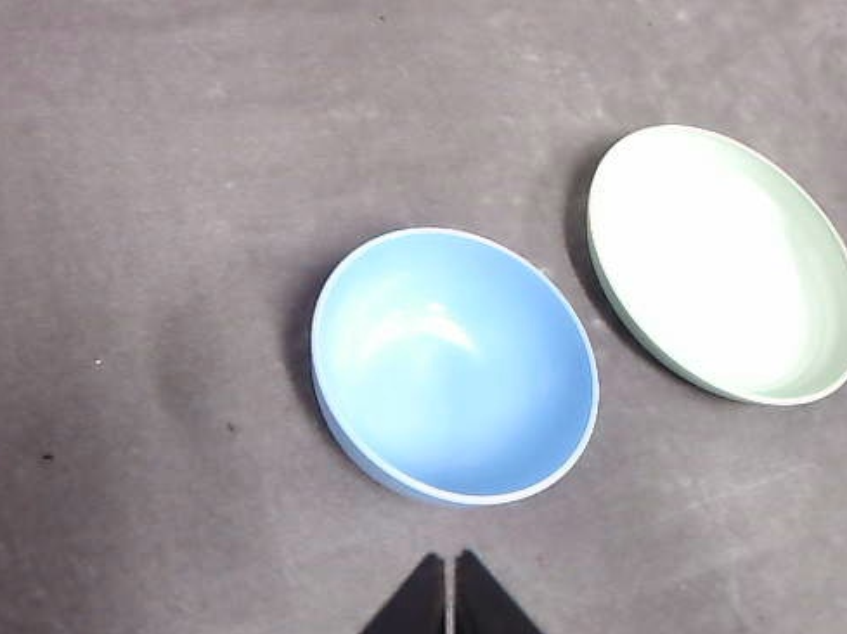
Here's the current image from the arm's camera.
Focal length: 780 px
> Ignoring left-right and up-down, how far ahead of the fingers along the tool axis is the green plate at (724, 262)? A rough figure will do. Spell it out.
sixteen inches
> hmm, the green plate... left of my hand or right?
right
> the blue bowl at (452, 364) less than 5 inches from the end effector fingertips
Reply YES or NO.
NO
